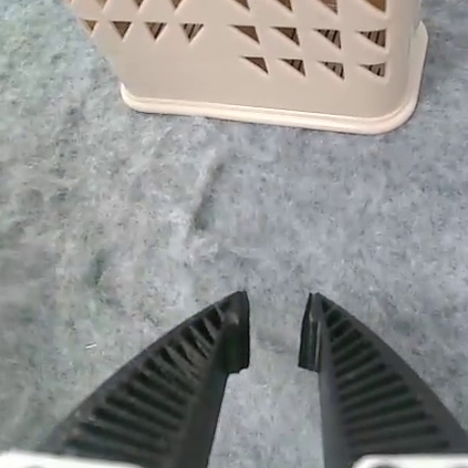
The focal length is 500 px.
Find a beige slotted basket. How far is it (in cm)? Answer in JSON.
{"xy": [307, 45], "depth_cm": 18.3}
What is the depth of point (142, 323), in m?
0.190
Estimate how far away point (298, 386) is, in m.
0.170
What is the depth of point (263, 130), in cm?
22.3
